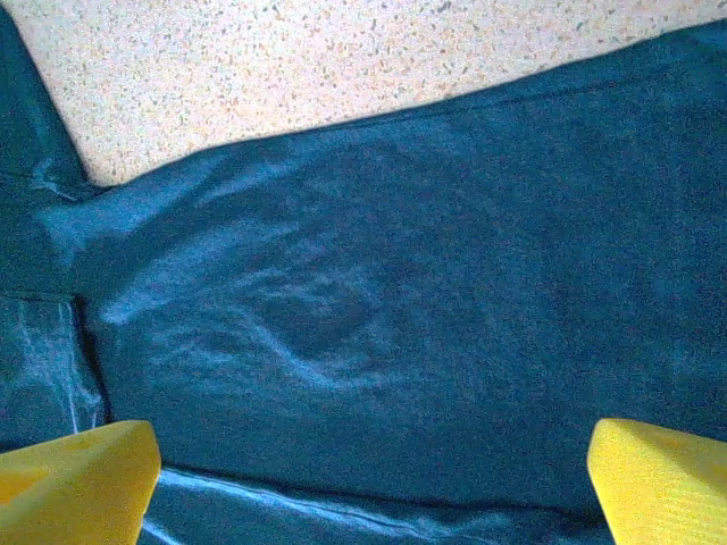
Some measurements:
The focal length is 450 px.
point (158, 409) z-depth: 13 in
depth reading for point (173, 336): 12 in
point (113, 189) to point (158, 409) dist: 6 in
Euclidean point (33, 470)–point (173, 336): 10 in
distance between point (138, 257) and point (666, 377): 13 in
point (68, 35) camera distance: 13 in
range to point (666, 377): 7 in
